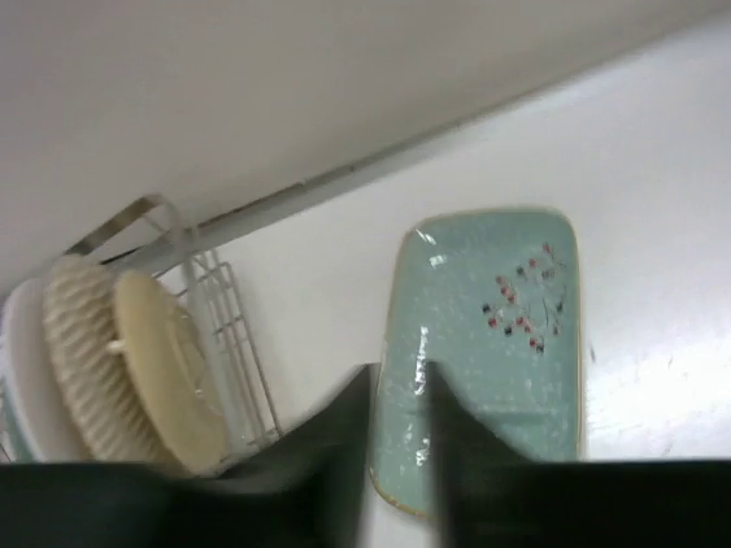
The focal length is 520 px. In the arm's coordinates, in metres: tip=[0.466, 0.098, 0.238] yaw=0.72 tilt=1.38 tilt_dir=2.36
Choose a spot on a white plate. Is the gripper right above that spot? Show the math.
White plate: at (39, 413)
Spot straight below the gripper: (533, 485)
Gap right in the image ≈ -0.208 m
Gap up in the image ≈ 0.022 m
Image right, in the arm's axes = (cos(yaw), sin(yaw)) = (cos(0.72), sin(0.72)) = (0.752, 0.659)
Image up, in the arm's axes = (-sin(yaw), cos(yaw)) = (-0.659, 0.752)
Move = gap right · image right + gap up · image up = -0.208 · (0.752, 0.659) + 0.022 · (-0.659, 0.752) = (-0.171, -0.121) m
Goal = tip + move = (0.466, 0.098) + (-0.171, -0.121) = (0.295, -0.023) m
Distance to move = √((-0.171)² + (-0.121)²) = 0.209 m
Lined up (within 0.02 m)? 0.209 ≥ 0.02, so no
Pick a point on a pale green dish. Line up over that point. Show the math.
Pale green dish: at (486, 292)
Spot straight below the gripper: (533, 485)
Gap right in the image ≈ -0.015 m
Gap up in the image ≈ 0.132 m
Image right, in the arm's axes = (cos(yaw), sin(yaw)) = (cos(0.72), sin(0.72)) = (0.752, 0.659)
Image up, in the arm's axes = (-sin(yaw), cos(yaw)) = (-0.659, 0.752)
Move = gap right · image right + gap up · image up = -0.015 · (0.752, 0.659) + 0.132 · (-0.659, 0.752) = (-0.098, 0.089) m
Goal = tip + move = (0.466, 0.098) + (-0.098, 0.089) = (0.368, 0.187) m
Distance to move = √((-0.098)² + 0.089²) = 0.132 m
Lined up before moving (within 0.02 m)? 0.132 ≥ 0.02, so no
